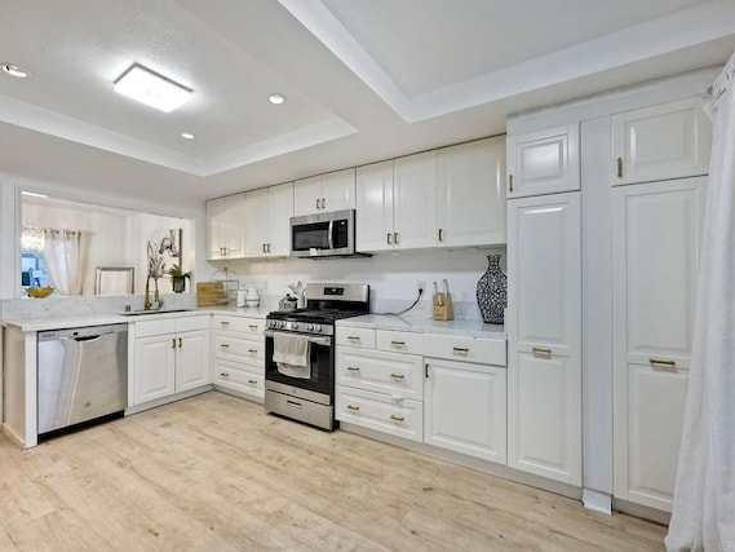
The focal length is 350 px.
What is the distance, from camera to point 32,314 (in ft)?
9.60

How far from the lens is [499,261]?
2.78 meters

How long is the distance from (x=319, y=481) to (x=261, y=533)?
0.49 m

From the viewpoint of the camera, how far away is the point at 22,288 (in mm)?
2909

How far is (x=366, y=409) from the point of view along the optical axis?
8.81 feet

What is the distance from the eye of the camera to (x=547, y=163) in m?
2.08

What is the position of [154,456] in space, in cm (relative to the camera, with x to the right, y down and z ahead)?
(-148, 125, 237)

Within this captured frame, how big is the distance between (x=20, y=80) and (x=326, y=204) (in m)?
2.13

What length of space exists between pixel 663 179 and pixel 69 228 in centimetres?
520

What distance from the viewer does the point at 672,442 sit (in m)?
1.81

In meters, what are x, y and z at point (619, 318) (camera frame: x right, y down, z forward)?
(1.31, 0.22, 1.91)

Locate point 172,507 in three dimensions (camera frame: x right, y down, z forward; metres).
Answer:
(-1.06, 1.25, 1.86)

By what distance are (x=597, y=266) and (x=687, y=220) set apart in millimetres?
417

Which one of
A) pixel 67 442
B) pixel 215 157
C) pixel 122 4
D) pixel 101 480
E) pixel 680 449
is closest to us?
pixel 122 4

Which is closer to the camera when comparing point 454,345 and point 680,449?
point 680,449

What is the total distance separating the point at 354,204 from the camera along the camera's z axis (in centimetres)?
311

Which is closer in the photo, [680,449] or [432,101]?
[680,449]

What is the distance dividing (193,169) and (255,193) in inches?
28.9

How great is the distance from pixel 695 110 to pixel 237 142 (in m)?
2.93

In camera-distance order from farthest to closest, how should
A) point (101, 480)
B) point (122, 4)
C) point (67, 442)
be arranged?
point (67, 442)
point (101, 480)
point (122, 4)

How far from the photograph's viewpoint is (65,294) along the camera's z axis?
344cm

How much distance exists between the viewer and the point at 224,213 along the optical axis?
409 cm

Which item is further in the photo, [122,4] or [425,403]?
[425,403]
